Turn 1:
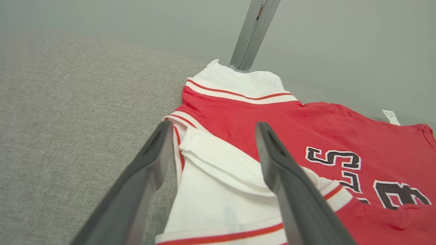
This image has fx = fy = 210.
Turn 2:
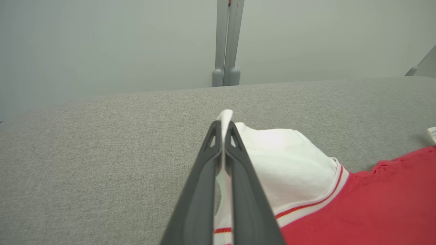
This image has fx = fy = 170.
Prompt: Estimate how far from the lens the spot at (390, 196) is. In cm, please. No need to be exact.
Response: The spot at (390, 196) sits about 16 cm away.

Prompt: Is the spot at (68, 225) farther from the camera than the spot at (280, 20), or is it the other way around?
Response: the spot at (280, 20)

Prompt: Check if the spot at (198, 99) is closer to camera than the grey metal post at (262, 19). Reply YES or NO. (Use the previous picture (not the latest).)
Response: YES

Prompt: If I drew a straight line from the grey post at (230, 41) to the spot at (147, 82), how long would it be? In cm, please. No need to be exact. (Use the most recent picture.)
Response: 32 cm

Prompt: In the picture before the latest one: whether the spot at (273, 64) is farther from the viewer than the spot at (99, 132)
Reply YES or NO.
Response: YES

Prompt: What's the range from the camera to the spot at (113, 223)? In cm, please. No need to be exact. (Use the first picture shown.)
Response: Close to 6 cm.

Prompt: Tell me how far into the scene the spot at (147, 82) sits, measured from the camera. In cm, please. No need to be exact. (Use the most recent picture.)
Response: It's about 58 cm away.

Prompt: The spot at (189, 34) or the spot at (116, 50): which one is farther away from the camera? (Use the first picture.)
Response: The spot at (189, 34) is further.

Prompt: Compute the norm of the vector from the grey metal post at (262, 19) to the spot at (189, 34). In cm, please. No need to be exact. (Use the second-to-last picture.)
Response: Roughly 22 cm.

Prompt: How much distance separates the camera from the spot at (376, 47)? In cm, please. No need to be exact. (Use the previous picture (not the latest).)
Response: Around 66 cm.

